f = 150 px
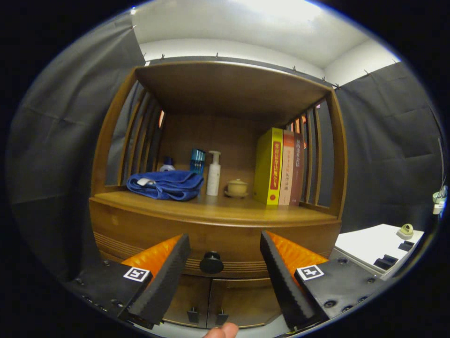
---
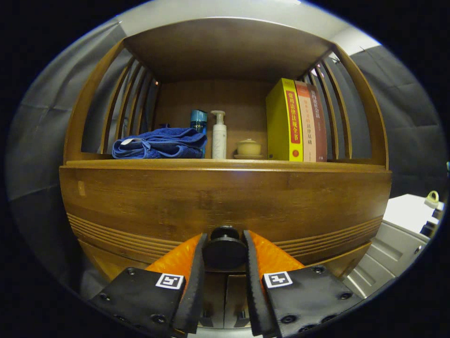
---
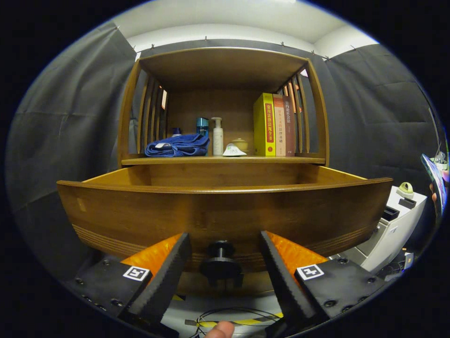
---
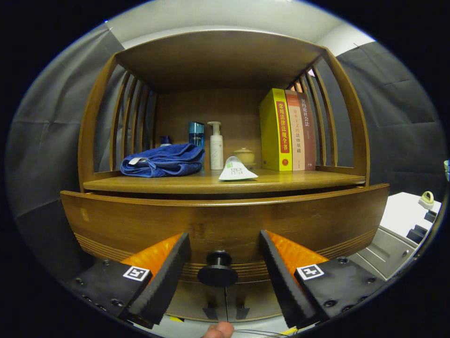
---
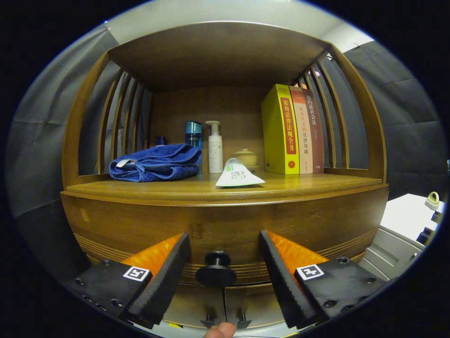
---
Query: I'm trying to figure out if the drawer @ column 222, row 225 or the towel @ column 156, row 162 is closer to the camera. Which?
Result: the drawer
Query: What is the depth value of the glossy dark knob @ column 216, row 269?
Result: Looks like 10.3 cm.
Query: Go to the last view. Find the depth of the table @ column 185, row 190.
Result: It's roughly 17.1 cm from the lens.
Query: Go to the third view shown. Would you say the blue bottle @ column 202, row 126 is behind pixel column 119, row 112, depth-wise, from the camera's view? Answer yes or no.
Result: No
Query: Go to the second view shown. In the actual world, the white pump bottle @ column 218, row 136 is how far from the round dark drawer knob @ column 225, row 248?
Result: Straight line: 40.9 cm.
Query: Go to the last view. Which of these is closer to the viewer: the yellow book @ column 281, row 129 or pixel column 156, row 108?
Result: The yellow book @ column 281, row 129 is in front.
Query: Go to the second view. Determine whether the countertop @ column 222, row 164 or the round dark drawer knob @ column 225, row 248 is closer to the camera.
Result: The round dark drawer knob is in front.
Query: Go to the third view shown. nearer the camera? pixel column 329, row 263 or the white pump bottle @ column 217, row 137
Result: Pixel column 329, row 263 is nearer.
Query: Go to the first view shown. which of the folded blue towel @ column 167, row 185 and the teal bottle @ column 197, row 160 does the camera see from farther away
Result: My answer is the teal bottle.
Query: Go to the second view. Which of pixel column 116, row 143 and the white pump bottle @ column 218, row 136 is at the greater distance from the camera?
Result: That's the white pump bottle @ column 218, row 136.
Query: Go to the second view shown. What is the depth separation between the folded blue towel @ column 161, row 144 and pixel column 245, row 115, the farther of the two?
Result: My estimate is 26.8 cm.
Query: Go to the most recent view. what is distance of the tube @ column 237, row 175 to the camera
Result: The depth is 20.1 cm.
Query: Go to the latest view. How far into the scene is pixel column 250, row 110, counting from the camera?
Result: About 51.3 cm from the camera.
